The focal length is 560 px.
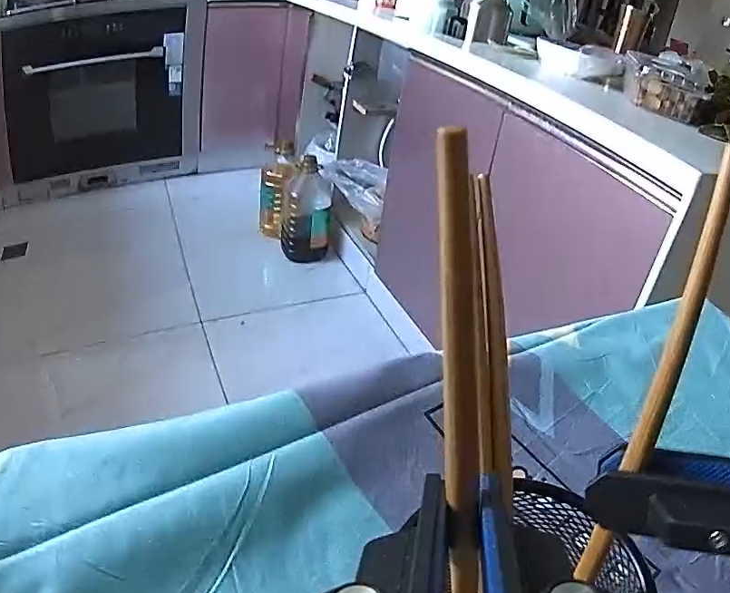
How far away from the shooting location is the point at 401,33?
48.55 inches

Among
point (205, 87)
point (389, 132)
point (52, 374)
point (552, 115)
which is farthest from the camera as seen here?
point (205, 87)

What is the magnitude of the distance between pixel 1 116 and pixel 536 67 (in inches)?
74.72

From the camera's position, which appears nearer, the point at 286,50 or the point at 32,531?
the point at 32,531

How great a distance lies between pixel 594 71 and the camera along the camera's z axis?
95.8cm

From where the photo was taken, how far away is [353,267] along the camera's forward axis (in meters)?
1.766

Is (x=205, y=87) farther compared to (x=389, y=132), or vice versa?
(x=205, y=87)

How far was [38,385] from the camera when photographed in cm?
123.9

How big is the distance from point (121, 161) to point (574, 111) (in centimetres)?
188.1

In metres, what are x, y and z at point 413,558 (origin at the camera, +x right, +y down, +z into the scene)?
(0.007, 0.045, 0.089)

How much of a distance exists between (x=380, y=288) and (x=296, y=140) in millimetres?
791

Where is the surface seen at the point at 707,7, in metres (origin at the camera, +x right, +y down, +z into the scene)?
(2.494, -2.331, 3.307)

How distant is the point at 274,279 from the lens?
5.619 ft

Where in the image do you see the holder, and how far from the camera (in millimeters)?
(622, 561), 158 millimeters

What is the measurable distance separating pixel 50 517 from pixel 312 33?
1963 millimetres

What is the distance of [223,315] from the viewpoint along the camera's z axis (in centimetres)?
153.9

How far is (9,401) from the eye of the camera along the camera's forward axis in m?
1.184

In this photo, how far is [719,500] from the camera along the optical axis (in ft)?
0.377
